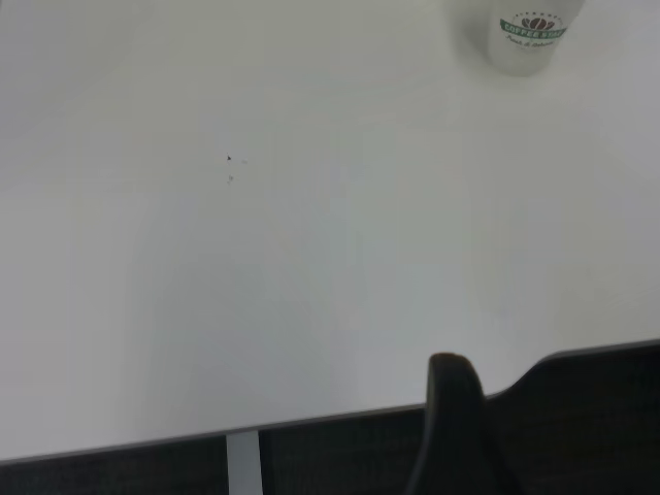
Query: From the camera's point of view, is the cup seen at (x=529, y=35) more than 24 centimeters away?
(A) Yes
(B) No
Result: A
Query: How far is point (x=420, y=192) from me, looking through this camera?
(A) 190.2 centimeters
(B) 54.5 centimeters
(C) 101.8 centimeters
(D) 29.2 centimeters
Result: B
Query: Distance of the cup seen at (x=529, y=35) relative to point (x=275, y=400)?
(A) 25.5 centimeters
(B) 53.6 centimeters
(C) 37.0 centimeters
Result: C
Query: What's the depth of point (x=270, y=304) in this frame?
(A) 24.3 centimeters
(B) 219.3 centimeters
(C) 105.3 centimeters
(D) 50.6 centimeters
Result: D
Query: Which is farther from the spot the photo was taken from, point (x=275, y=400) or point (x=122, y=42)?
(A) point (x=122, y=42)
(B) point (x=275, y=400)
Result: A
Query: How far are point (x=583, y=67) and point (x=46, y=363) from each other?
(A) 33.8 centimeters
(B) 53.2 centimeters
(C) 83.9 centimeters
Result: B
